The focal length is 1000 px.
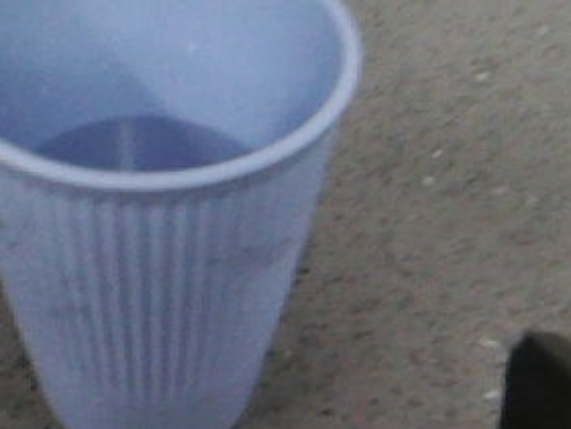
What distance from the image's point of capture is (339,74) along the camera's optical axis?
7.37 inches

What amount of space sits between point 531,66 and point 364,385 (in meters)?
0.159

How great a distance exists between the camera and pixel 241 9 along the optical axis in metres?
0.219

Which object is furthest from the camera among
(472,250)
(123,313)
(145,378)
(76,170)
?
(472,250)

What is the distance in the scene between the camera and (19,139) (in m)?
0.212

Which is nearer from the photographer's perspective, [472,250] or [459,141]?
[472,250]

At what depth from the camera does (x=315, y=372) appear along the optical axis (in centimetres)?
27.0

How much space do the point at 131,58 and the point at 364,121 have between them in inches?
5.31

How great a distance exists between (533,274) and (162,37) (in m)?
0.139

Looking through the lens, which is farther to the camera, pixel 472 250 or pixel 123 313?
pixel 472 250

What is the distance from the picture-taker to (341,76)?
0.610 feet

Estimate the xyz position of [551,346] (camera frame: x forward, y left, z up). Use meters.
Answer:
(0.101, -0.025, -0.012)

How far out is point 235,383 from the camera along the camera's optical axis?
0.755 ft

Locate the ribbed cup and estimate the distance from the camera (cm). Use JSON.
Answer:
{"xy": [139, 184], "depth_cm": 16.0}

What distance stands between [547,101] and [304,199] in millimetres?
196

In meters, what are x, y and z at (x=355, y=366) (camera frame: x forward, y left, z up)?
(0.273, -0.018, -0.040)

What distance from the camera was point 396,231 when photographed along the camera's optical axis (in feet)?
1.017

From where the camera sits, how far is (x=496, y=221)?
1.042ft
